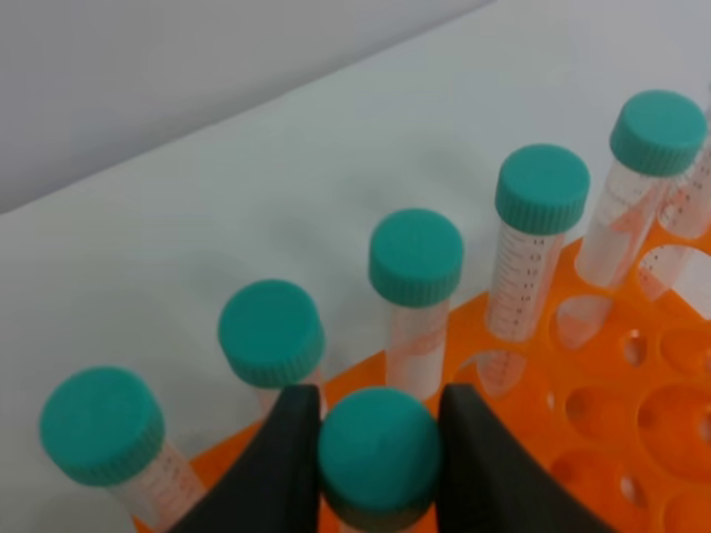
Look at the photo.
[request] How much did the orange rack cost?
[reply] Can't tell from a photo.
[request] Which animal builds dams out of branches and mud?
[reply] A beaver
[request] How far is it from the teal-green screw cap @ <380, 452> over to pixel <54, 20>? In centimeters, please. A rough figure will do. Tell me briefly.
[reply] Approximately 27 cm.
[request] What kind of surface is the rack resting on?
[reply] It is resting on a plain, light grey surface.
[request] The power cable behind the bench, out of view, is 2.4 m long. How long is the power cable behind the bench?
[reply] The power cable is 2.4 m long.
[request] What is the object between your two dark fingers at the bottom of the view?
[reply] It is a tube with a round teal-green cap.
